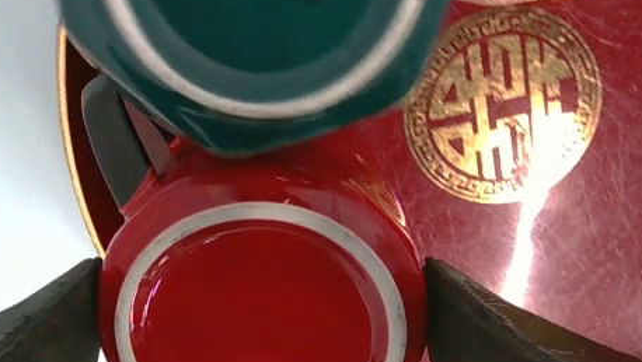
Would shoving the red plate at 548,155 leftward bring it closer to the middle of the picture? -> yes
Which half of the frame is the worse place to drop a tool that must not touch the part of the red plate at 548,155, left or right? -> right
